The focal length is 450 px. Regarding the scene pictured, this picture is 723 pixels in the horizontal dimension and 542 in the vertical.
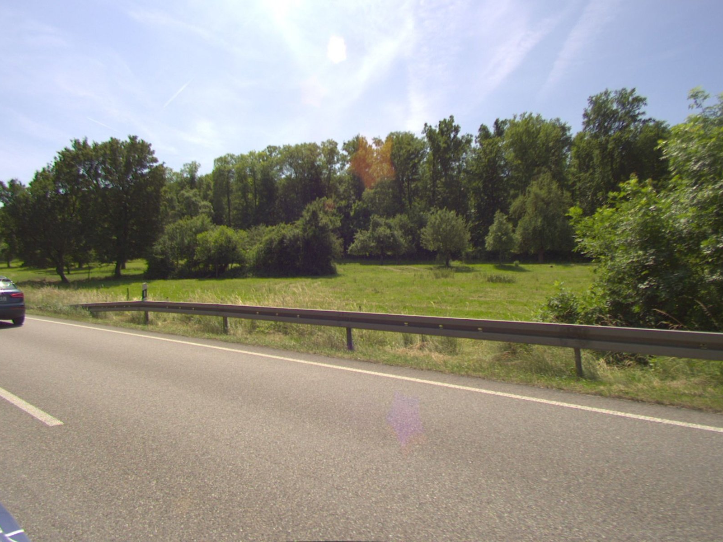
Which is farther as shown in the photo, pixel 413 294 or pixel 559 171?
pixel 559 171

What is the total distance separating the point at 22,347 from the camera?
941cm

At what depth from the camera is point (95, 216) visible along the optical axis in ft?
172

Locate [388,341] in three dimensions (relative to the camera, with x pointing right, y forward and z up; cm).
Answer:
(61, 1030, -156)

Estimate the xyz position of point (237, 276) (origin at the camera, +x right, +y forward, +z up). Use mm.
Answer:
(-14357, 51412, -663)

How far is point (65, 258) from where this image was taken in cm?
5656

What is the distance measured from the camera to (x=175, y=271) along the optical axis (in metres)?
54.0

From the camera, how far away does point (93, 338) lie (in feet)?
35.7

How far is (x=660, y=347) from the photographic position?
555cm

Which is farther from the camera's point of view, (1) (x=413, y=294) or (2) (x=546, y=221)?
(2) (x=546, y=221)

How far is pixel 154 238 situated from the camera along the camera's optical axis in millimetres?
56459

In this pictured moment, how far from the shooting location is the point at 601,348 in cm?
596

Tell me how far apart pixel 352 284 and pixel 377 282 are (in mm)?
2636

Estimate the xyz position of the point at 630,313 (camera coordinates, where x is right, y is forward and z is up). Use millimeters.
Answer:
(5285, 9217, -809)

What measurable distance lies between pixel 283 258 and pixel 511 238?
97.9 feet

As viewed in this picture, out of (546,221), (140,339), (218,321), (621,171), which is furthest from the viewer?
(621,171)

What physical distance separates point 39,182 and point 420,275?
5035cm

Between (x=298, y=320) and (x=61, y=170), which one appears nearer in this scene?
(x=298, y=320)

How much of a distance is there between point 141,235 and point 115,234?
4080 mm

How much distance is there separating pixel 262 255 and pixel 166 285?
35.9ft

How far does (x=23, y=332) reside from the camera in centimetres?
1225

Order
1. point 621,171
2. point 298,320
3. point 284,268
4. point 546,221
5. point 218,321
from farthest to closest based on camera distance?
point 621,171 → point 546,221 → point 284,268 → point 218,321 → point 298,320

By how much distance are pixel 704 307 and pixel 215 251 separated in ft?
160
